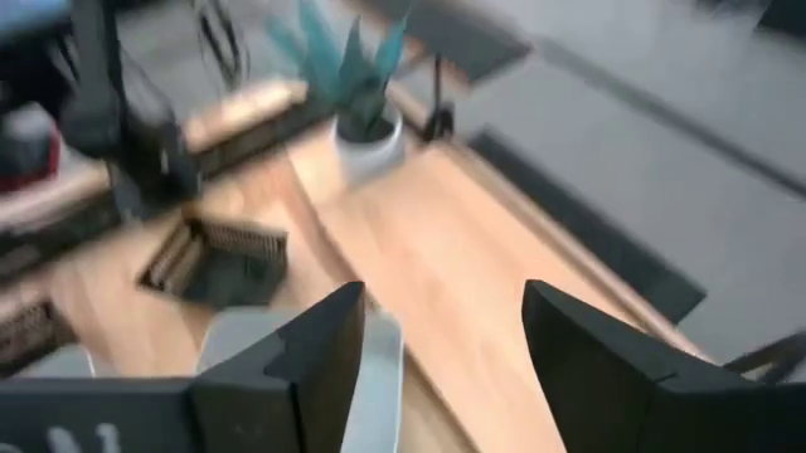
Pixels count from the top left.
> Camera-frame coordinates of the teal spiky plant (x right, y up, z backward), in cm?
(-6.7, 17.5, -48.3)
